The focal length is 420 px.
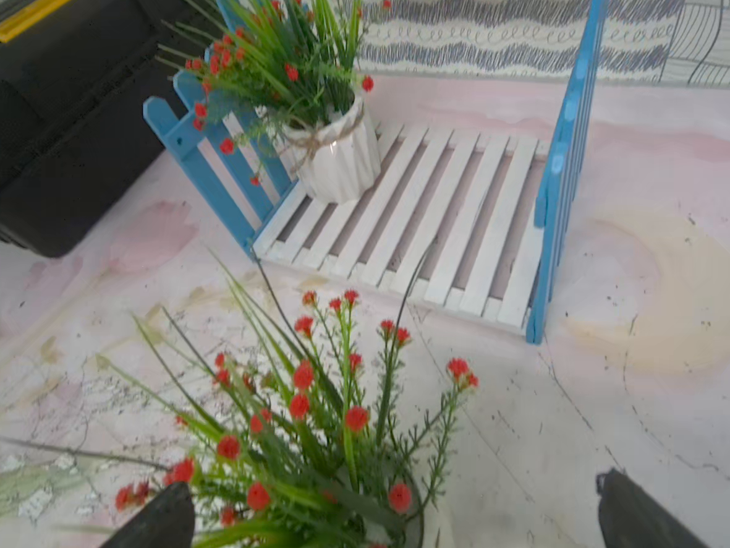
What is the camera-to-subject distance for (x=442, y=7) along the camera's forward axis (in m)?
0.518

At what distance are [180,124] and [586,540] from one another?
0.391m

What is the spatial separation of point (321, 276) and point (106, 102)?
34.2cm

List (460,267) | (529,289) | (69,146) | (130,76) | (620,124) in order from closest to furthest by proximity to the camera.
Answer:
(529,289) < (460,267) < (620,124) < (69,146) < (130,76)

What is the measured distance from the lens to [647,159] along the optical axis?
39.2 centimetres

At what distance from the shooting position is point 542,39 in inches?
19.49

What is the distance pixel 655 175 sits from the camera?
37.8cm

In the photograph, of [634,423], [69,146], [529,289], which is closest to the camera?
[634,423]

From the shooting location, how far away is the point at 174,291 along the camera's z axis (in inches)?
17.63

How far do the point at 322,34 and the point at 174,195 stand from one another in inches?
11.50

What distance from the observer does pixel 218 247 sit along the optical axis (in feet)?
1.544

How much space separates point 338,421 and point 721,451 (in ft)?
0.815

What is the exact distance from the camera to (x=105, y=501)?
33.4 cm

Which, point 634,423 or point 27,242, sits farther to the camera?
point 27,242

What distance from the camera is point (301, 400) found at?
0.552 feet

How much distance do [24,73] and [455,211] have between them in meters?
0.461

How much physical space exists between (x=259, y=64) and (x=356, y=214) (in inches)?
6.25

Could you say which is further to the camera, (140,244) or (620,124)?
(140,244)

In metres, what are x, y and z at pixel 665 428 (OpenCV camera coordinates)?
(0.198, 0.095, 0.263)

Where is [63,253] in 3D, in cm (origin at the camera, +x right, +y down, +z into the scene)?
(-35.8, -2.4, 52.2)

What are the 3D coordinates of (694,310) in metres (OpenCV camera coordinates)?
(0.250, 0.026, 0.299)

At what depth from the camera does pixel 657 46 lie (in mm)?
447

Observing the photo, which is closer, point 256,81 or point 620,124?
point 256,81
